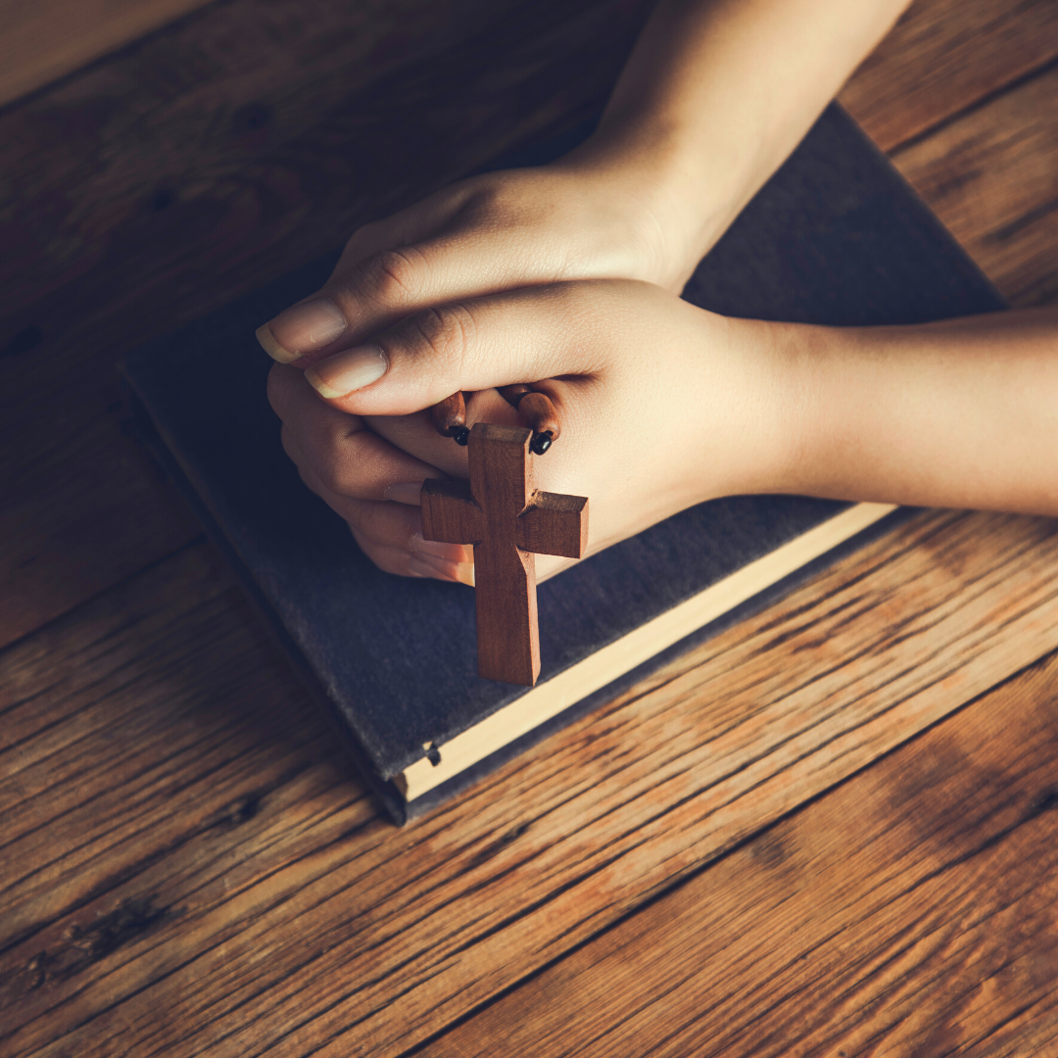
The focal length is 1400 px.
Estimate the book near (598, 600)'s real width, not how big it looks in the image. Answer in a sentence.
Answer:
The book near (598, 600) is roughly 13.6 cm across.
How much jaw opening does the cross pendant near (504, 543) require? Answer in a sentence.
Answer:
From the image, the width of the cross pendant near (504, 543) is estimated at 3.4 cm.
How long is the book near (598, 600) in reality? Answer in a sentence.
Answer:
The longest visible dimension of the book near (598, 600) is 20.6 cm.
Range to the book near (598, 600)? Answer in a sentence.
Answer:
In this image, the depth of the book near (598, 600) is roughly 36.1 cm.
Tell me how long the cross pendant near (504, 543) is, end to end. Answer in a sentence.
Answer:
The object referred to as the cross pendant near (504, 543) is roughly 5.5 cm long.
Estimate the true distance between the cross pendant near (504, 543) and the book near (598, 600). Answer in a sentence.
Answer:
From the cross pendant near (504, 543) to the book near (598, 600) it is 6.8 cm.
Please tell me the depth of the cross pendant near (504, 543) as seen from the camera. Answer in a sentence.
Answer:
Measured from the camera, the cross pendant near (504, 543) is 29.9 cm away.
